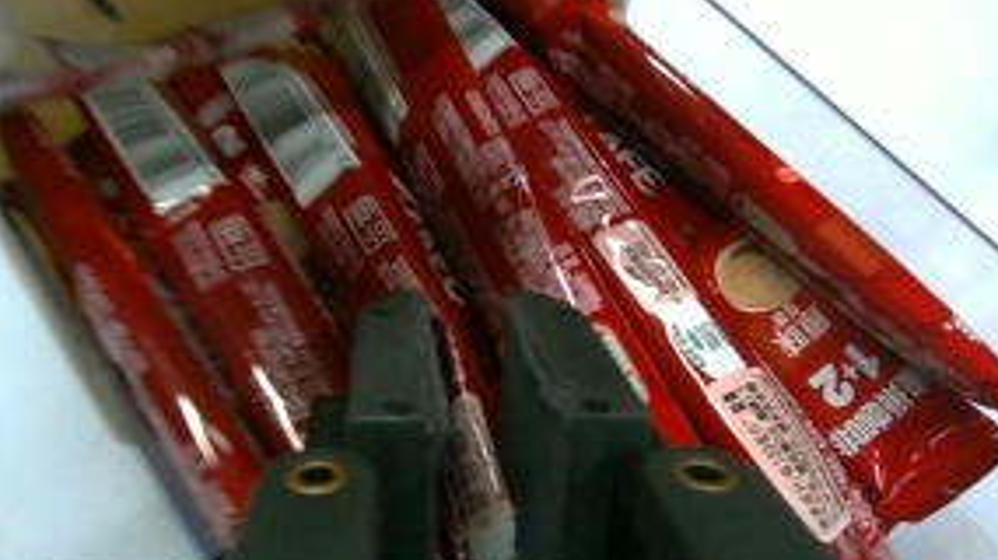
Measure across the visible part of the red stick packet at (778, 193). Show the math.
True span ≈ 1.1 cm
Edges: (749, 226), (796, 174)
Span in pixels = √((796 − 749)² + (226 − 174)²) = 70 px
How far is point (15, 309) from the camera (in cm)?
19.5
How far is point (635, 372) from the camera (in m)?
0.111
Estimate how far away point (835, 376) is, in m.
0.129
